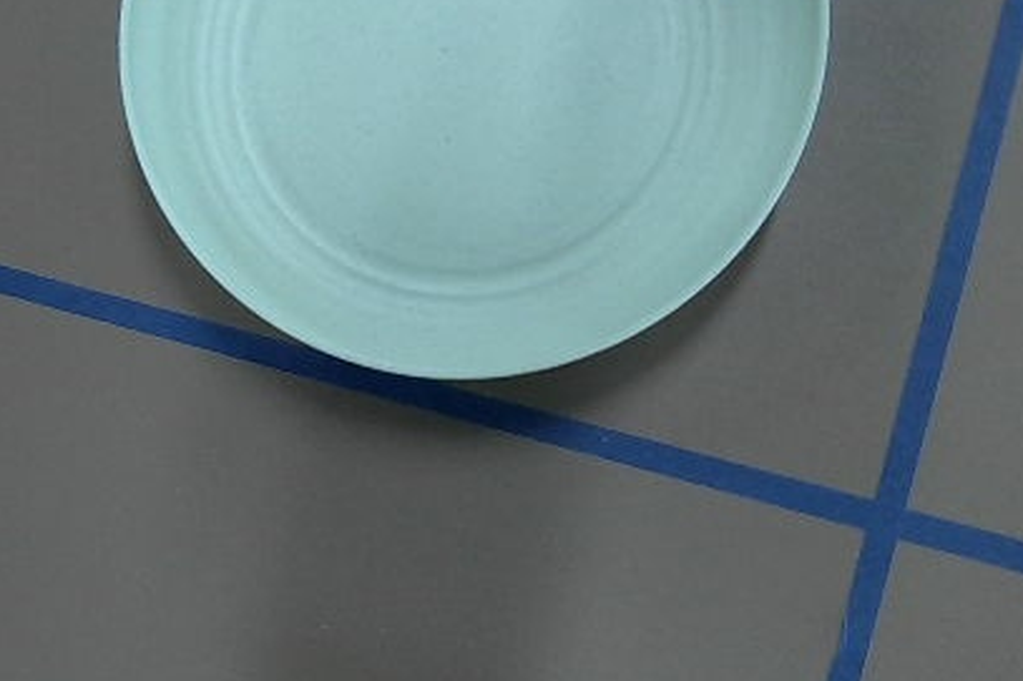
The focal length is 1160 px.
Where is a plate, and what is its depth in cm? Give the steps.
Location: (473, 69)
Endpoints: (124, 90), (818, 90)
Size in pixels = 818 - 124 = 694 px
Actual size ≈ 22.6 cm
Distance from the camera = focal length · actual size / size in pixels = 1160 · 22.6 / 694 = 37.8 cm
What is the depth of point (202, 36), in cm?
40.3
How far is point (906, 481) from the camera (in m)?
0.378
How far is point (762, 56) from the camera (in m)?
0.379
